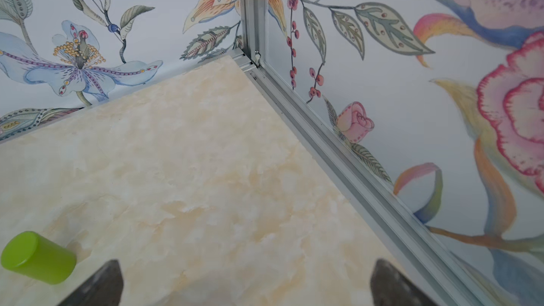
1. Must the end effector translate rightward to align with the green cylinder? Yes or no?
no
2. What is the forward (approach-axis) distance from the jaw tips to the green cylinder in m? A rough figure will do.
0.09 m
